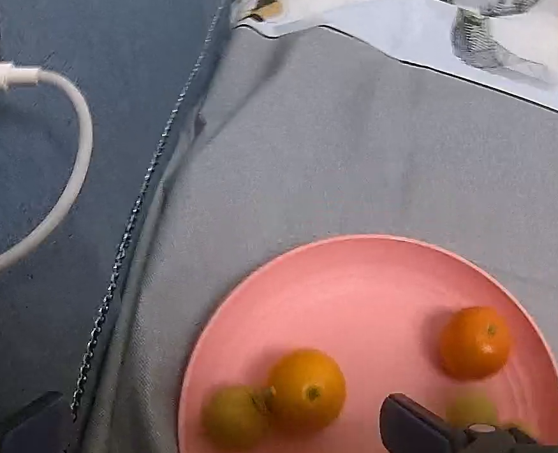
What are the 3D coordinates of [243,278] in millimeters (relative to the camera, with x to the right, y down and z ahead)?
(-19, 27, 246)

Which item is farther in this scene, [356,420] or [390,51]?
[390,51]

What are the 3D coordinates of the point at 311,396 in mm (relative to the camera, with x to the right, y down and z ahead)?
(15, 73, 197)

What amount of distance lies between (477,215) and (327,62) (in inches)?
6.99

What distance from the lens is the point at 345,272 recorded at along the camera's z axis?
0.258 metres

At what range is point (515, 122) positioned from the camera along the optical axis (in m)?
0.381

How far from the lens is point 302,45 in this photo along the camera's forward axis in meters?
0.396

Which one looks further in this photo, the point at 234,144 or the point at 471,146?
the point at 471,146

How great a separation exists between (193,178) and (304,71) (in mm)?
154

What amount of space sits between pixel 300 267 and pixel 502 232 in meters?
0.157

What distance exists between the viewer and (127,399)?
195 mm

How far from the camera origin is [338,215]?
0.963ft

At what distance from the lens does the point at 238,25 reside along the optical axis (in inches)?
16.92

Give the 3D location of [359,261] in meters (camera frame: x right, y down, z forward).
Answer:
(0.045, 0.019, 0.259)

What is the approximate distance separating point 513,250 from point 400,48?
228mm

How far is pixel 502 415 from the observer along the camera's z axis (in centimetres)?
21.9

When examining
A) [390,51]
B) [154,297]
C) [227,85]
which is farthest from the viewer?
[390,51]

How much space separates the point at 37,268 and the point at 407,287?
0.627 ft

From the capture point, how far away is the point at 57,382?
16.4cm

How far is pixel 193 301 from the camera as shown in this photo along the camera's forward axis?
9.08 inches

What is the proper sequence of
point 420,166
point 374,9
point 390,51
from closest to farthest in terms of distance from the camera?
point 420,166, point 390,51, point 374,9

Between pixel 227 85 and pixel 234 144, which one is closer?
pixel 234 144

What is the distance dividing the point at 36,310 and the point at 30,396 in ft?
0.103
